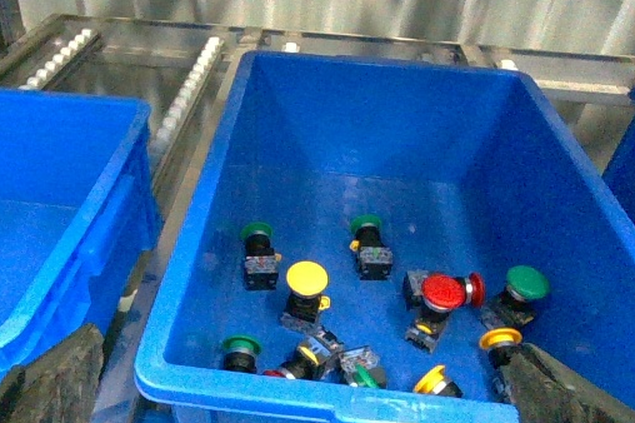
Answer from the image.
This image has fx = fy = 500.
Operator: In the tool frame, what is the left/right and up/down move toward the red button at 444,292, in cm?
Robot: The sideways and vertical offset from the gripper's axis to the red button at 444,292 is 18 centimeters right and 22 centimeters down.
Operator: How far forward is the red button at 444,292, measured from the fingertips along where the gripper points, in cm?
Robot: The red button at 444,292 lies ahead of the gripper tips, along the gripper axis, by 32 centimeters.
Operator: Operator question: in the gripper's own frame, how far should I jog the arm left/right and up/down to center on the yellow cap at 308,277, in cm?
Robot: In gripper coordinates, pointing the fingers straight at the yellow cap at 308,277 calls for a shift of 4 centimeters right and 21 centimeters down.
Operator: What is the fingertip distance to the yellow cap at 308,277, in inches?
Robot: Straight-line range from the fingertips to the yellow cap at 308,277: 16 inches.
